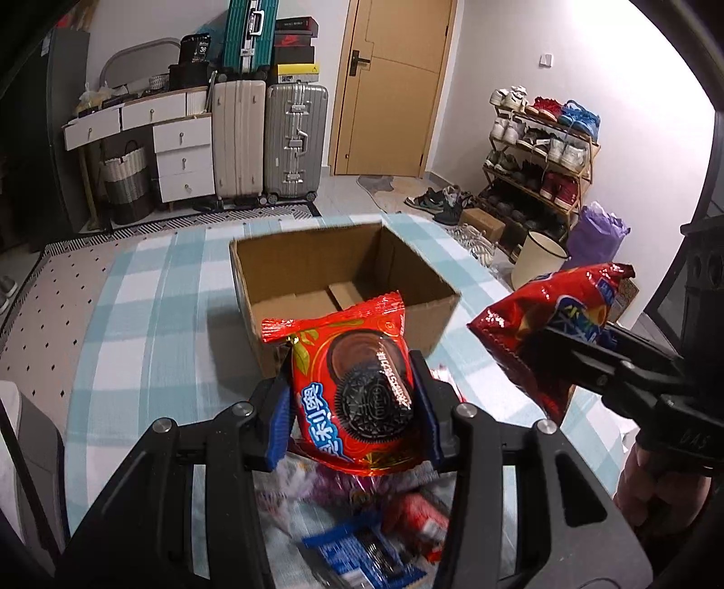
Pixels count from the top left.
Estimate the distance between the camera and the point at (183, 79). Use metres. Reply in plain English.

The depth is 1.020 meters.

From the camera, how far is the point at (260, 271) (metres)? Reply in plain English.

Looks like 0.374 meters.

What's the z-distance of the point at (408, 298) from the camera (metres)? Reply in plain English.

About 0.372 meters.

Judging by depth only, is the point at (246, 273) nearer to the viewer than the point at (264, 442)? Answer yes or no.

no

How far away does the point at (524, 266) sit from the point where this was shot (metres)? Reply in plain English.

It's roughly 1.321 meters from the lens.

